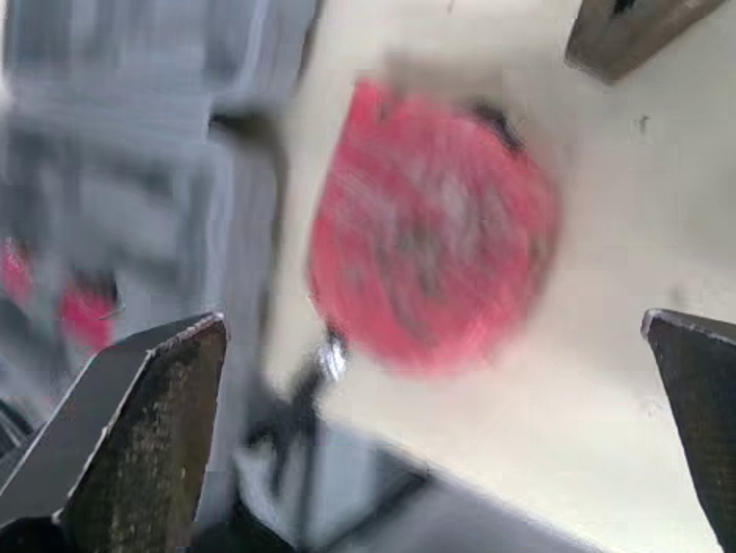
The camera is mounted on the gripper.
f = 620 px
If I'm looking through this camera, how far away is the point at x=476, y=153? Roughly 0.129 metres from the viewpoint.
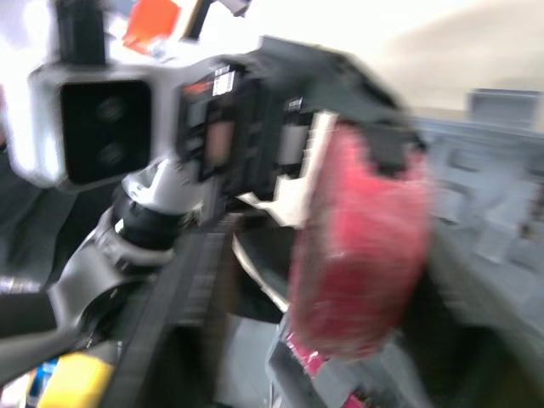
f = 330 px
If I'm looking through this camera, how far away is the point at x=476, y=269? Roughly 0.197 metres from the viewpoint.
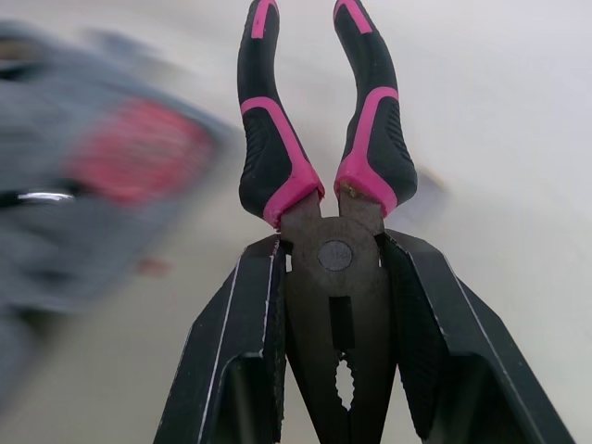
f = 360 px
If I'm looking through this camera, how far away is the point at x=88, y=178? Roughly 0.179 metres from the viewpoint.
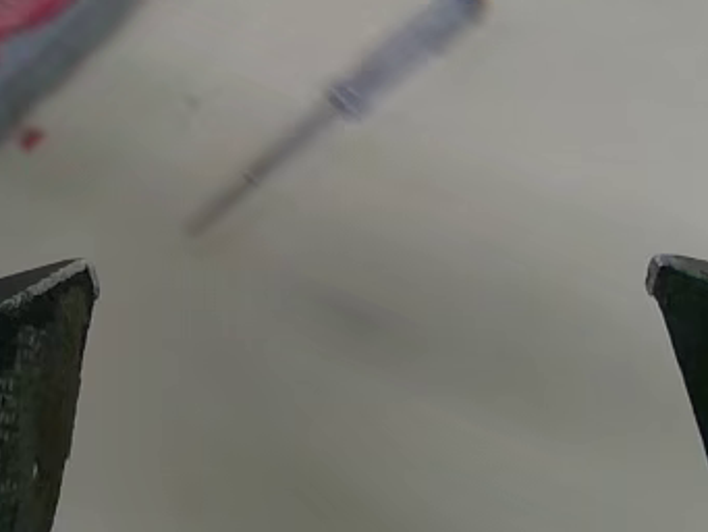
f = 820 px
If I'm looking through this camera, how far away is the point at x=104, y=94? Roughly 0.256 metres from the viewpoint.
